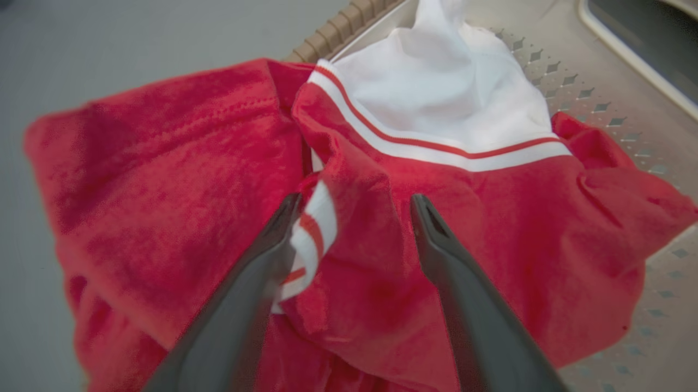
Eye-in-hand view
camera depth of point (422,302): 0.11 m
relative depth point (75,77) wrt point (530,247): 0.14 m
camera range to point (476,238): 0.13 m
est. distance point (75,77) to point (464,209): 0.41 m
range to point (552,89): 0.17 m
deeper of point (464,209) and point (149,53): Point (149,53)
